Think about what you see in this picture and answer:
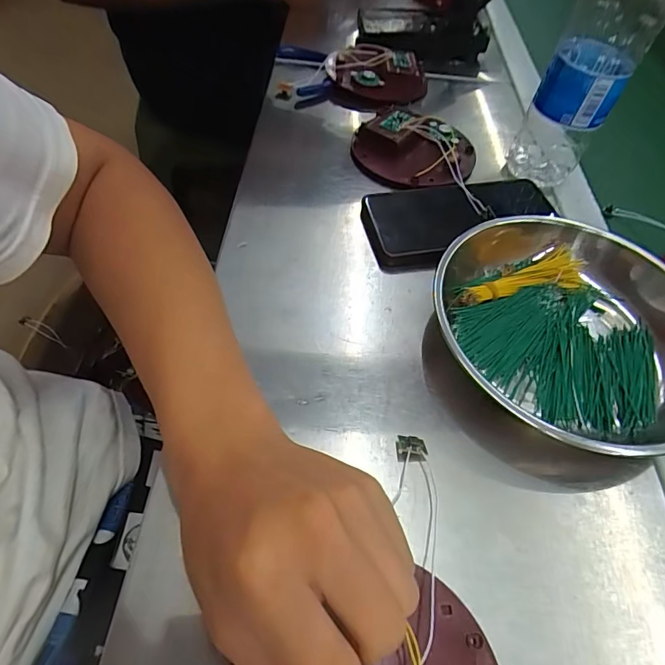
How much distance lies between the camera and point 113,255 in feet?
0.919

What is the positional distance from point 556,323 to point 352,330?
146mm

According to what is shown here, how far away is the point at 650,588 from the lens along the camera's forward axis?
231mm

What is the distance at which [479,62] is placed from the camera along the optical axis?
1.925 feet

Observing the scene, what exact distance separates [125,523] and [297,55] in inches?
21.58

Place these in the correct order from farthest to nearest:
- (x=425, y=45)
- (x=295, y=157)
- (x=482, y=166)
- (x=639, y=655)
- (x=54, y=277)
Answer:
(x=295, y=157), (x=54, y=277), (x=425, y=45), (x=482, y=166), (x=639, y=655)

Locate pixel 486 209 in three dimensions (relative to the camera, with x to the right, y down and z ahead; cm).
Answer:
(12.2, -9.7, 35.1)

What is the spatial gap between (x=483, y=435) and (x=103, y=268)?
0.951ft

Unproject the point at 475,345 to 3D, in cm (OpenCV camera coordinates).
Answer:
(9.8, 0.9, 30.6)

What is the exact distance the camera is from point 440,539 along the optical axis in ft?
0.776

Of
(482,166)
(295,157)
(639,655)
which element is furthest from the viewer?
(295,157)

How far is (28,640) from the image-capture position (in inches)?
10.78

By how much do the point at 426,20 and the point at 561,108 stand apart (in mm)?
323

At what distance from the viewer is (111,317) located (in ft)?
0.971

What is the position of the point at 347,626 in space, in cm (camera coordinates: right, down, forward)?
(0.5, 10.5, 15.9)

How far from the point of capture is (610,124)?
1.255ft

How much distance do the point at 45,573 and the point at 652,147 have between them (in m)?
0.589

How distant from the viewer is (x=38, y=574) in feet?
0.926

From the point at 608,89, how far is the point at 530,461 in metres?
0.292

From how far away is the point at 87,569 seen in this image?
31.3cm

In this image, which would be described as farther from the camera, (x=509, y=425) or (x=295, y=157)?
(x=295, y=157)

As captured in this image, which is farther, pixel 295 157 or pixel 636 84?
pixel 295 157

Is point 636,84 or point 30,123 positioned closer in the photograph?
point 30,123
